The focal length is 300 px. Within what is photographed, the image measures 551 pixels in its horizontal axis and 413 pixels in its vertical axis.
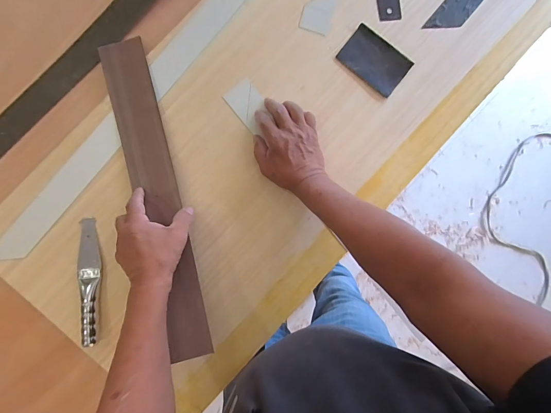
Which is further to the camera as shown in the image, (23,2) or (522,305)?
(23,2)

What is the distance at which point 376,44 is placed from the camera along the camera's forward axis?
1.727ft

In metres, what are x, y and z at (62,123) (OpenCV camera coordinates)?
(-0.367, -0.142, 0.520)

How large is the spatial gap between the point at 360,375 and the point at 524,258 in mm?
1543

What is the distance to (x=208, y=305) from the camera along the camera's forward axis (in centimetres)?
49.9

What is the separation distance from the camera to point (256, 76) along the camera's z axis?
1.704ft

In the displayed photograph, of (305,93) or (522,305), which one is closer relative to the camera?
(522,305)

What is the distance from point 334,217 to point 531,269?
1.525m

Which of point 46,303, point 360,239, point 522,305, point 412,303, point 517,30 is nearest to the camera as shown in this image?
point 522,305

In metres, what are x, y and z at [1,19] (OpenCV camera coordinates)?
(-0.446, -0.304, 0.493)

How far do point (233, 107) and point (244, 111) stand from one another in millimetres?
21

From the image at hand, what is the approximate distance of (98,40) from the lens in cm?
51.3

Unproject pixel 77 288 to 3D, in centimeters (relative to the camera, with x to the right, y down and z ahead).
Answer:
(-32.0, 13.3, 48.9)

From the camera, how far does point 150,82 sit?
1.639ft

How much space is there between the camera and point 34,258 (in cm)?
48.7

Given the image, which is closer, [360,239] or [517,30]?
[360,239]

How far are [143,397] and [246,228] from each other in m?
0.270

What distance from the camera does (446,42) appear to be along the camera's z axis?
54.2 centimetres

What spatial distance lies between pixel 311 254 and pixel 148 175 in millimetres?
298

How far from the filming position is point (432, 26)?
539 mm

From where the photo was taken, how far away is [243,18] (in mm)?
518

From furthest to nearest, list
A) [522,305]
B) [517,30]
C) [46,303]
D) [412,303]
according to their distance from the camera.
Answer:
1. [517,30]
2. [46,303]
3. [412,303]
4. [522,305]

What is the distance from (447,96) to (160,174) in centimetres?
51.6
